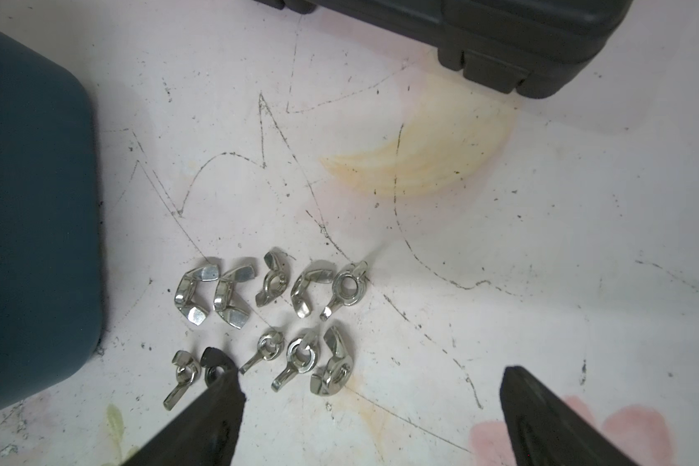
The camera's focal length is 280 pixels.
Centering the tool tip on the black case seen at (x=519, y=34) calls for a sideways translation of 0.06 metres right.
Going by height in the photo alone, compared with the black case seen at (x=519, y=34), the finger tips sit lower.
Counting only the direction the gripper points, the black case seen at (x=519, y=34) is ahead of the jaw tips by 0.08 metres.
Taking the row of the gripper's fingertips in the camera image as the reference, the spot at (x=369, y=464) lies below it.
